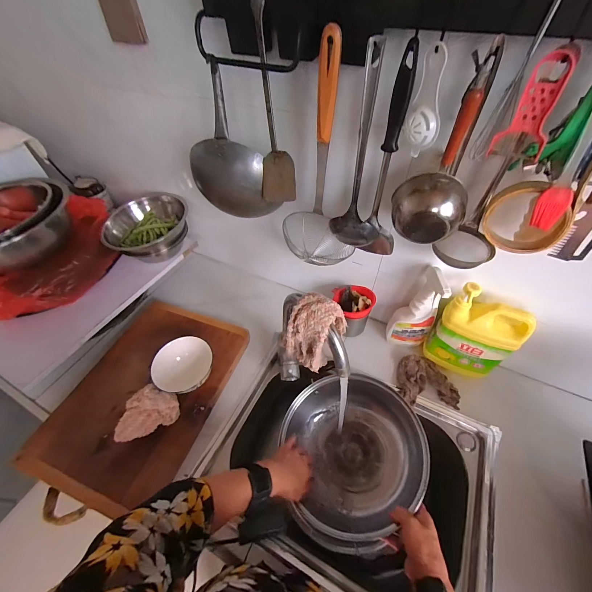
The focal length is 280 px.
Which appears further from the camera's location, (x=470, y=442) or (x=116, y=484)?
(x=470, y=442)

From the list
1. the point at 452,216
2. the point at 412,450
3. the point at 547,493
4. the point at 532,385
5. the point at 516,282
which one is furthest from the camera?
the point at 516,282

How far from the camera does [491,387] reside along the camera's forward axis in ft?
2.239

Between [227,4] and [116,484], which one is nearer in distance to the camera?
[227,4]

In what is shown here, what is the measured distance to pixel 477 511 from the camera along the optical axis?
1.667ft

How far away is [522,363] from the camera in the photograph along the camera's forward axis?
77.3cm

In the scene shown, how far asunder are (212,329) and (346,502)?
481 mm

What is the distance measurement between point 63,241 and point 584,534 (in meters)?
1.249

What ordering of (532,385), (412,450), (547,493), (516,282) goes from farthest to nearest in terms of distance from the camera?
(516,282) → (532,385) → (547,493) → (412,450)

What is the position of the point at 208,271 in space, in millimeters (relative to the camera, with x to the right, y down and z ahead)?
(-269, -77, 854)

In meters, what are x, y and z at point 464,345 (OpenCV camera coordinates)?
(0.360, 0.106, 0.590)

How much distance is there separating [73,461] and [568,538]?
3.109ft

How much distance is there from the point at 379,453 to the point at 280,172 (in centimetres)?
57.8

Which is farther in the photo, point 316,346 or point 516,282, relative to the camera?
point 516,282

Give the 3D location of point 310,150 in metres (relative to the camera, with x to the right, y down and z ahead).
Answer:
(0.027, -0.277, 0.529)

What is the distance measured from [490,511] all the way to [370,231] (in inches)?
21.58

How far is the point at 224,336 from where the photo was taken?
28.17 inches

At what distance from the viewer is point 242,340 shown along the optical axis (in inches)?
27.90

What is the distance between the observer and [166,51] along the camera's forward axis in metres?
0.532

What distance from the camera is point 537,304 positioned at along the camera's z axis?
2.394 feet

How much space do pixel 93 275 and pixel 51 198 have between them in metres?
0.196

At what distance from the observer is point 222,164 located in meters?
0.512

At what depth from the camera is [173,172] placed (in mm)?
758
